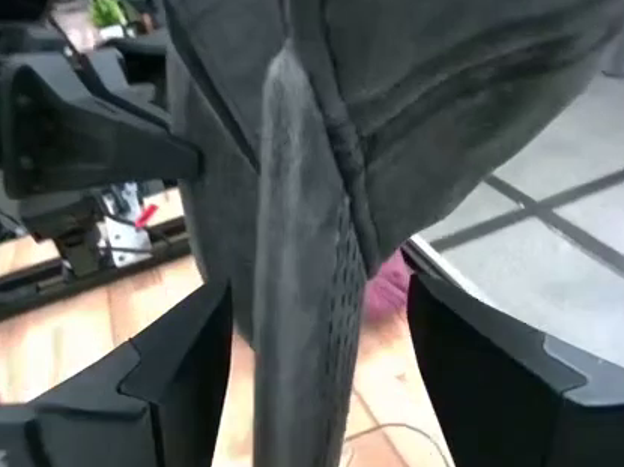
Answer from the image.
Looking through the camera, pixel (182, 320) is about 8.0cm away.
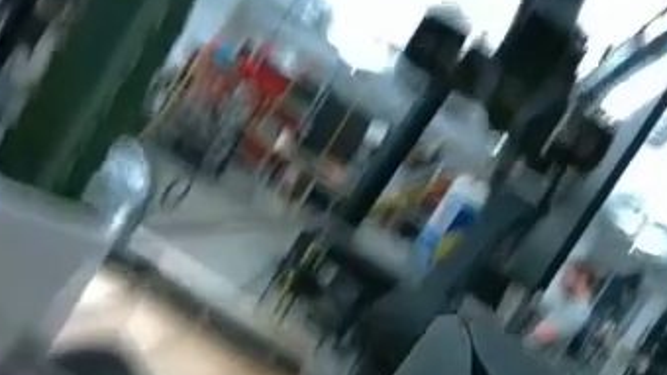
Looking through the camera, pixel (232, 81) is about 432.9cm away.
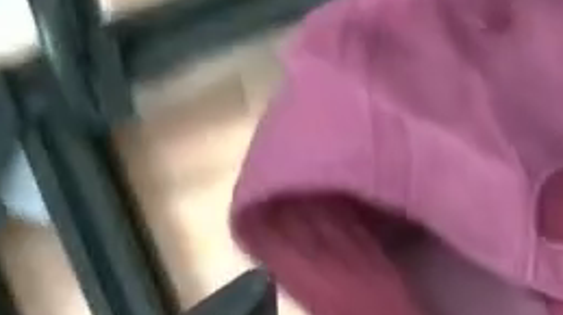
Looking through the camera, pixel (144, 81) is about 24.0cm away.
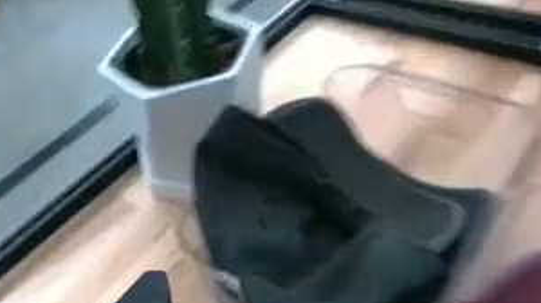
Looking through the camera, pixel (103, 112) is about 225.0cm away.
